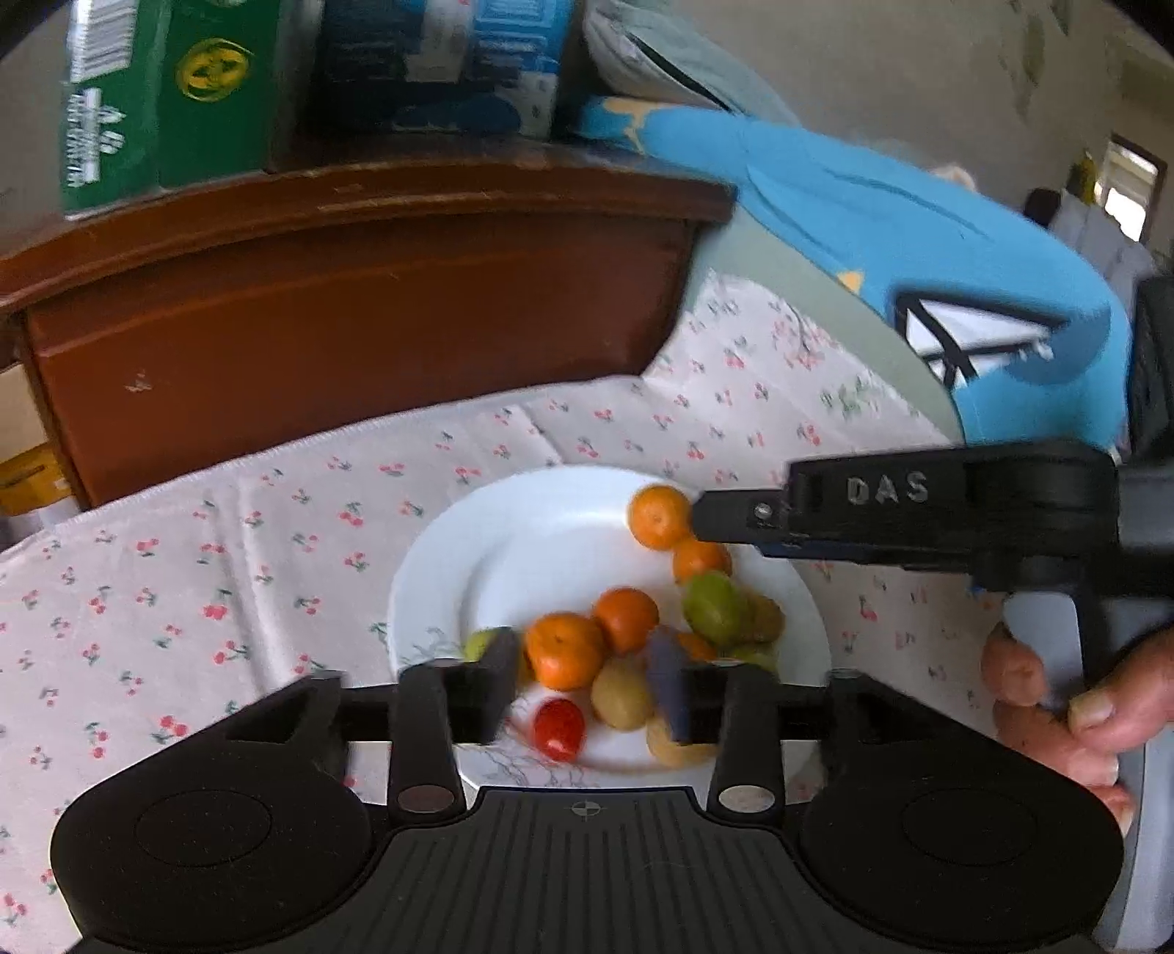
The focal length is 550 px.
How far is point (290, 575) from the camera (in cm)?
23.9
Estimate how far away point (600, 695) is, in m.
0.199
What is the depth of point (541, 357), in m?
0.378
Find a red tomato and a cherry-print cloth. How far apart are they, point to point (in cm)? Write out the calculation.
Red tomato: at (560, 726), depth ≈ 19.0 cm
Cherry-print cloth: at (148, 617), depth ≈ 20.1 cm
Difference across the image ≈ 20.7 cm
Depth difference = 20.1 - 19.0 = 1.1 cm
Distance = √(difference across the image² + depth difference²) = √(20.7² + 1.1²) = 20.7 cm
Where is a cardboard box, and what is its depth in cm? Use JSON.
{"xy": [397, 64], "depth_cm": 35.4}
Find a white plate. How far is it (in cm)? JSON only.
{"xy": [532, 544], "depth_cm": 27.9}
